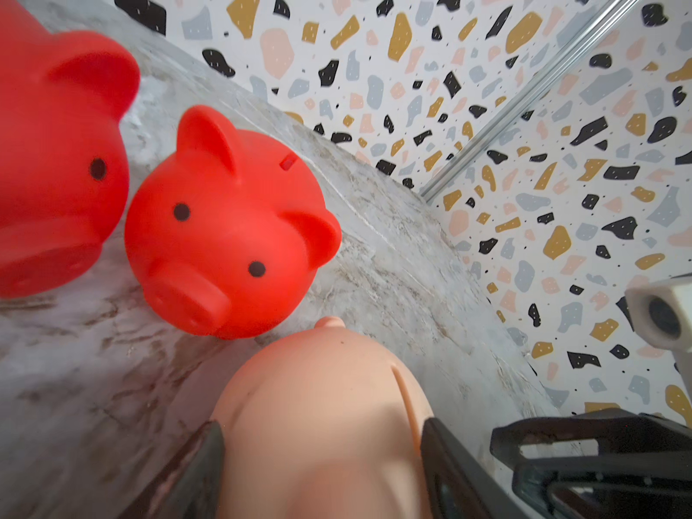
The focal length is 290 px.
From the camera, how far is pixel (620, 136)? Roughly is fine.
approx. 59 cm
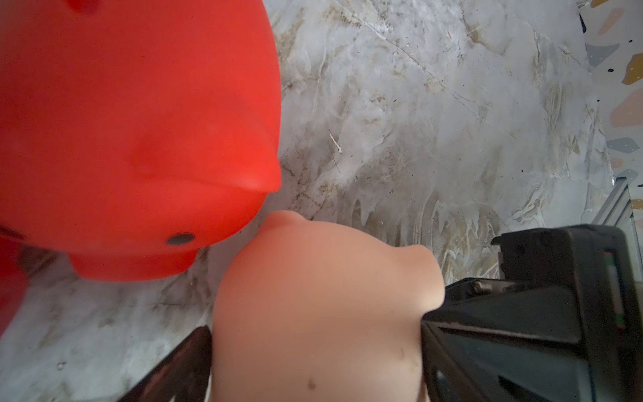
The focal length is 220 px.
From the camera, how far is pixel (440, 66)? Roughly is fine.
approx. 23 cm
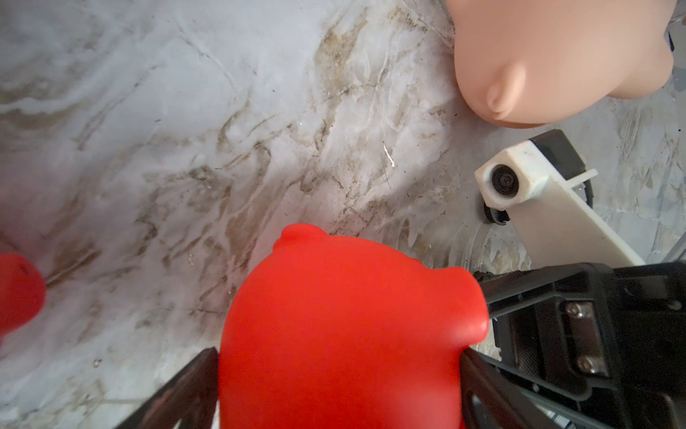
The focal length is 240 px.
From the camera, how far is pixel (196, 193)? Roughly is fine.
approx. 13 cm
